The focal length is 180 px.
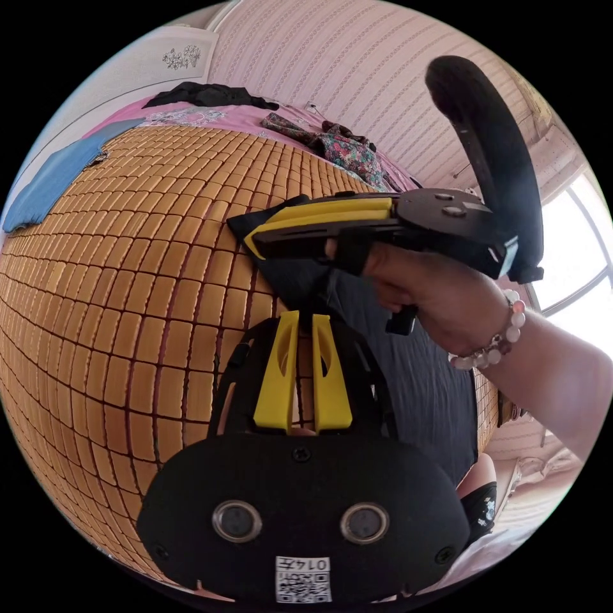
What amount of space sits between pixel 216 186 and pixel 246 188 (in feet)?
0.15

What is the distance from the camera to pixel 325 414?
63 millimetres

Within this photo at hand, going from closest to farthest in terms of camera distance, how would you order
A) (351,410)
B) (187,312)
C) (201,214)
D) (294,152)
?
1. (351,410)
2. (187,312)
3. (201,214)
4. (294,152)

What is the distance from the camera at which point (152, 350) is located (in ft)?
0.37

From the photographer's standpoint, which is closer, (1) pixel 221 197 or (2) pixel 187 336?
(2) pixel 187 336

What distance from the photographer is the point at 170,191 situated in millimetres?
165

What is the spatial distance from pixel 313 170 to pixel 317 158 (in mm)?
112

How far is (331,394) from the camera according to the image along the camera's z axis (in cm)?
7.0

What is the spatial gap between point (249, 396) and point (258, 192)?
0.28m

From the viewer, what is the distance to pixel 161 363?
0.369ft

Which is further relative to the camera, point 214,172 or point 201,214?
point 214,172

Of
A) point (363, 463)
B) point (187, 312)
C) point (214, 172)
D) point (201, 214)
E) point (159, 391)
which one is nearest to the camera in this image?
point (363, 463)

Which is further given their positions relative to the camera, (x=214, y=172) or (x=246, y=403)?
(x=214, y=172)

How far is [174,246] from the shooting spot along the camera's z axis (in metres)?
0.15

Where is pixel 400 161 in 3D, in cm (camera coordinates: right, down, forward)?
(84.7, -141.2, 121.3)

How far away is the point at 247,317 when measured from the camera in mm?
162

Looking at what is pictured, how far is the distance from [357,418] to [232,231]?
0.21m

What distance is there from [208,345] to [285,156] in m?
0.43

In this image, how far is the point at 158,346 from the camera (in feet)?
0.38

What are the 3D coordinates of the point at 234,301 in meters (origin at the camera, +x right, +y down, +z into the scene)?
(-0.073, -0.009, 0.161)

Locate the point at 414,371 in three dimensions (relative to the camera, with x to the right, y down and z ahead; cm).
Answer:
(16.1, 9.4, 24.1)

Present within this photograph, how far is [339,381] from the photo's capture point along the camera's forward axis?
0.07 m
